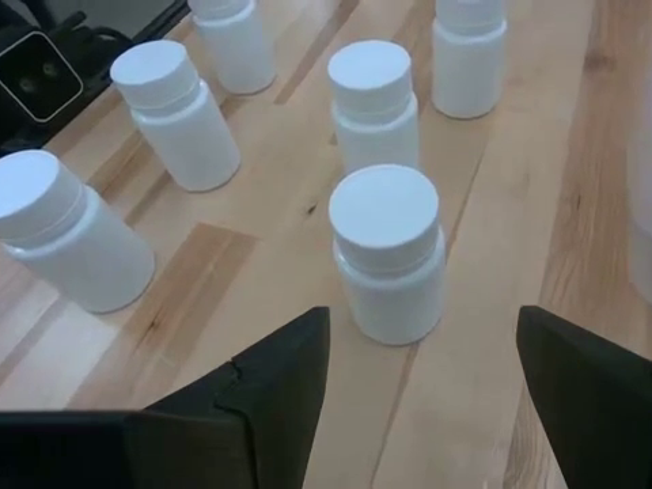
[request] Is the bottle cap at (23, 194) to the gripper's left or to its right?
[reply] left
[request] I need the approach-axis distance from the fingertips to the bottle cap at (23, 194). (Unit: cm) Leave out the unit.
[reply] 5.9
